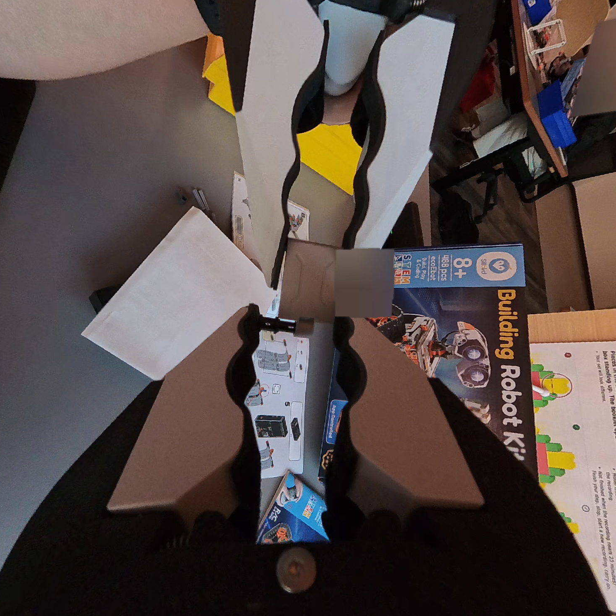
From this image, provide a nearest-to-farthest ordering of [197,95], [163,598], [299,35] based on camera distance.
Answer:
[163,598] < [299,35] < [197,95]

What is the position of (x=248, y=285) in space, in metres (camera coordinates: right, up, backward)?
(-0.066, 0.023, -0.376)

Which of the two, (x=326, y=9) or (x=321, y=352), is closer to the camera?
(x=326, y=9)

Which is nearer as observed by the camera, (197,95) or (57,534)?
(57,534)

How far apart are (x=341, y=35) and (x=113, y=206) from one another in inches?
10.55

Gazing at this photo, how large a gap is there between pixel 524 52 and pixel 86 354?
8.204ft

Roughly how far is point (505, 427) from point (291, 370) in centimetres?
24.3

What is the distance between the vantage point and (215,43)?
0.393 meters

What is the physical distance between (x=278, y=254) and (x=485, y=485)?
103 millimetres

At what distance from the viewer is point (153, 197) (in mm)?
356

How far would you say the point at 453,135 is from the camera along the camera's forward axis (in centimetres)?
306.3

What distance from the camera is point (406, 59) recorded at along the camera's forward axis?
127 millimetres

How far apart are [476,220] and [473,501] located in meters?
3.318

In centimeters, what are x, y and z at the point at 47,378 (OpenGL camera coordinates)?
(-20.7, -5.7, -26.0)

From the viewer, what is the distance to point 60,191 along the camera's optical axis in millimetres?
299

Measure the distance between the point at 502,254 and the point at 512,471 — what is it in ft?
1.425

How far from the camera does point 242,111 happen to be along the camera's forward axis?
125mm

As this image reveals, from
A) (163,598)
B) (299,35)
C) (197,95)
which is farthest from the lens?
(197,95)

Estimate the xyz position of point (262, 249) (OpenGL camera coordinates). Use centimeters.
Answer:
(-1.9, 2.3, -13.9)

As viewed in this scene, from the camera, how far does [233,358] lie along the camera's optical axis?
99 millimetres

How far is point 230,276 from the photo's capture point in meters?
0.361

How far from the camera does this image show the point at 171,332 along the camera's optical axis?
30.3 cm
